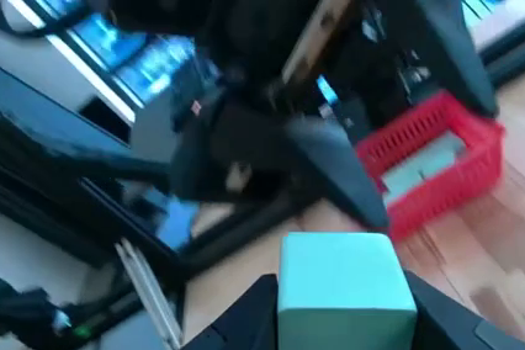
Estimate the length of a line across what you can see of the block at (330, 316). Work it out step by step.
Physical size ~ 2.8 cm
Edges: (277, 316), (415, 316)
Apparent size = 415 - 277 = 138 px
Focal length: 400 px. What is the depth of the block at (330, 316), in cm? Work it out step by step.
Distance from the camera = focal length * physical size / apparent size = 400 * 2.8 / 138 = 8.1 cm
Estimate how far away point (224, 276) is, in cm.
53.0
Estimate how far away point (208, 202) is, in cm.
19.5
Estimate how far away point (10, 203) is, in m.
2.536
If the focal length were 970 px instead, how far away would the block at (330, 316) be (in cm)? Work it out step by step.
Distance from the camera = focal length * physical size / apparent size = 970 * 2.8 / 138 = 19.7 cm
